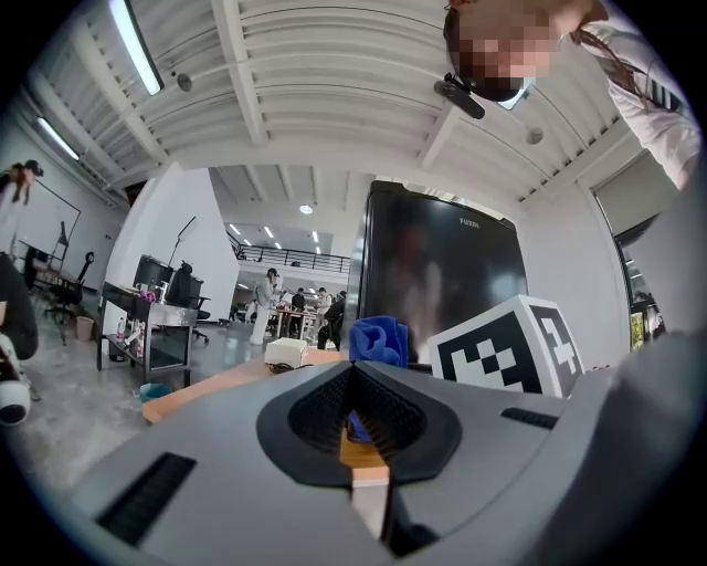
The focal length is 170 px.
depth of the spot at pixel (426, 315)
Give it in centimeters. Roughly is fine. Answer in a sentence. The range from the camera to the spot at pixel (426, 315) is 25 centimeters.
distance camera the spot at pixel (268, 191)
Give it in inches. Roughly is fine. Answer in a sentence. Relative to the camera, the spot at pixel (268, 191) sits at a depth of 224 inches.
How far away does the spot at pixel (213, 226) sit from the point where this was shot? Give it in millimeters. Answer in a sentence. The camera sees the spot at pixel (213, 226) at a depth of 3369 millimeters.
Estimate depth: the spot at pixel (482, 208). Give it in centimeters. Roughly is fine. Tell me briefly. The depth of the spot at pixel (482, 208) is 282 centimeters.
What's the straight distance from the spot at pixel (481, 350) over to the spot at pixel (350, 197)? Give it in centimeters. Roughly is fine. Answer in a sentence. The direct distance between the spot at pixel (481, 350) and the spot at pixel (350, 197) works out to 651 centimeters.
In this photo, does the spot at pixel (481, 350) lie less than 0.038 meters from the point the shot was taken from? no
